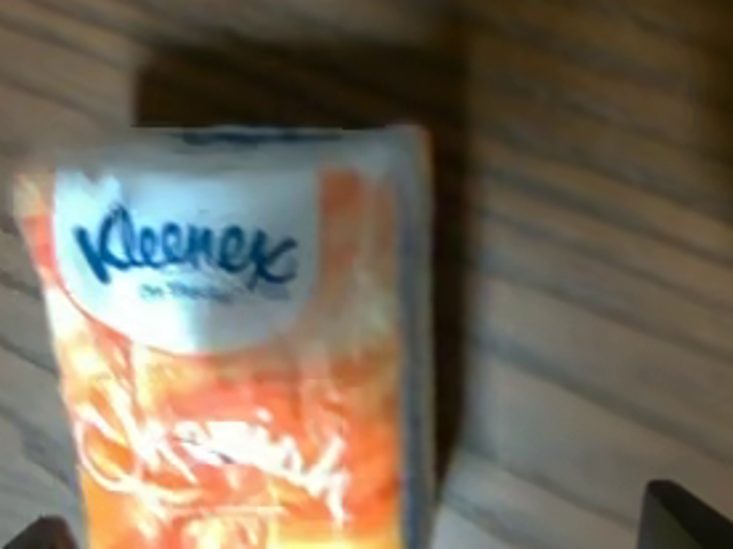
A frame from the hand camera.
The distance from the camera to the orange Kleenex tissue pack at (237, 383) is 0.109m.
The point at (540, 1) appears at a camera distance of 0.120m.
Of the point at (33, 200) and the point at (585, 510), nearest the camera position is the point at (33, 200).
